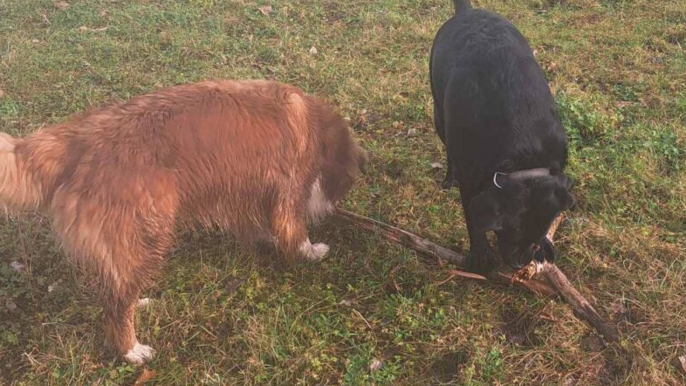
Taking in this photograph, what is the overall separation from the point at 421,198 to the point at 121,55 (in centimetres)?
431

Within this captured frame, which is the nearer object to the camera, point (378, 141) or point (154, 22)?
point (378, 141)

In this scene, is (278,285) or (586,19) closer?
(278,285)

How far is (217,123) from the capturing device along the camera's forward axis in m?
2.99

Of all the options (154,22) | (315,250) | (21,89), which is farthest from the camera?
(154,22)

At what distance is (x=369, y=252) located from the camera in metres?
3.77

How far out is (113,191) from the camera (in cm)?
267

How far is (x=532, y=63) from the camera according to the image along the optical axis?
139 inches

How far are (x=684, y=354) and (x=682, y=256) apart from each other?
777 millimetres

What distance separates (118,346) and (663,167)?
4.01 metres

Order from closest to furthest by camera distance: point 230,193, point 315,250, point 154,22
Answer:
1. point 230,193
2. point 315,250
3. point 154,22

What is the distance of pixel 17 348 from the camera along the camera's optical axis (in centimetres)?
334

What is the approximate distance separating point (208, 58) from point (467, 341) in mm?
4818

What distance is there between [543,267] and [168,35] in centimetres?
558

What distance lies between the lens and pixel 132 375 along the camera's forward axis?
3163 mm

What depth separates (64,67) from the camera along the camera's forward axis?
643 cm

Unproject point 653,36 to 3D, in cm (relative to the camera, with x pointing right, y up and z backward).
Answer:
(352, 178, -605)

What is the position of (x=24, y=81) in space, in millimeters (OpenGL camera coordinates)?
(-3467, 1215, -6180)

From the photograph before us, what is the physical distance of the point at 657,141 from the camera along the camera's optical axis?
4.39 m

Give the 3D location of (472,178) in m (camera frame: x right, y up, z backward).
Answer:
(0.78, 0.09, -3.29)

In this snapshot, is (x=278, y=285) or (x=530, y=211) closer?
(x=530, y=211)

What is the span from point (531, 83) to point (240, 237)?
210 cm

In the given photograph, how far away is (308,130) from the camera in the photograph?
3.43 metres
